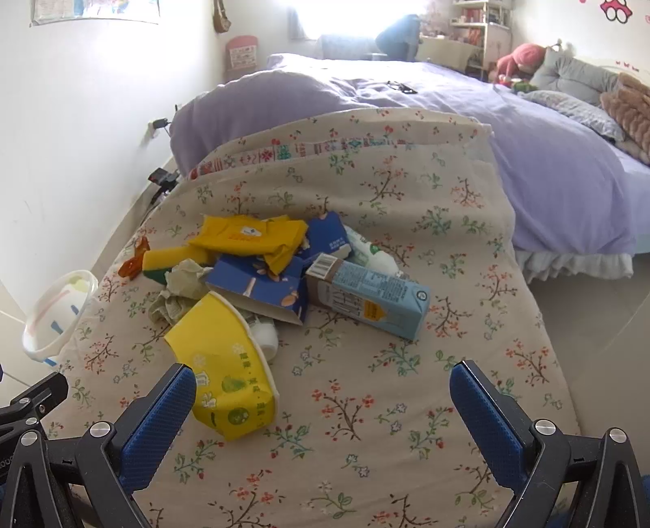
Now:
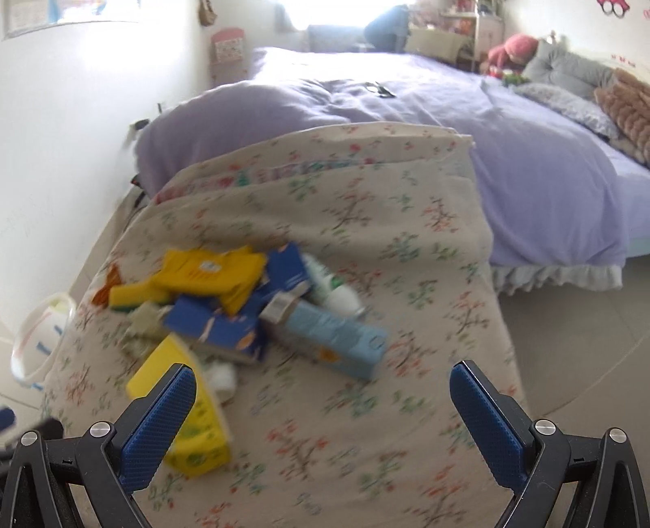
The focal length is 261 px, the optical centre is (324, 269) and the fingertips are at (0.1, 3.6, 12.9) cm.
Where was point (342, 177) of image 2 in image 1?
[378, 154]
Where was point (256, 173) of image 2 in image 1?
[297, 147]
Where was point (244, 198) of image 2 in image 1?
[285, 170]
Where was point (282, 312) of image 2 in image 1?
[328, 269]
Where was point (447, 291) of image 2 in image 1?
[477, 263]
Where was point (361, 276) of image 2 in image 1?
[395, 249]
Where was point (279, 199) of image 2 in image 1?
[319, 171]
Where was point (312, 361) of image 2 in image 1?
[355, 322]
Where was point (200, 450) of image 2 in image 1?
[244, 405]
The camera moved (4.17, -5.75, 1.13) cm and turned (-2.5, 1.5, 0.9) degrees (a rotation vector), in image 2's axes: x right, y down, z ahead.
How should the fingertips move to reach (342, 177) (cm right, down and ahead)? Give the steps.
In image 1: (378, 154)
Lens distortion: too large to triangulate
Depth: about 31.4 cm
Right of the camera: about 2.3 cm
Down from the camera: about -11.6 cm
From the fingertips = (right, down, depth) - fingertips = (2.3, -11.6, 31.4) - (0.1, 3.6, 12.9) = (2.2, -15.2, 18.5) cm
Would the fingertips close on that exact spot? no
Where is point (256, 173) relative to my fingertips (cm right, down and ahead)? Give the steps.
In image 1: (297, 147)
Lens distortion: too large to triangulate
Depth: about 32.2 cm
Right of the camera: about -9.1 cm
Down from the camera: about -12.8 cm
From the fingertips = (right, down, depth) - fingertips = (-9.1, -12.8, 32.2) - (0.1, 3.6, 12.9) = (-9.2, -16.4, 19.3) cm
Would the fingertips close on that exact spot? no
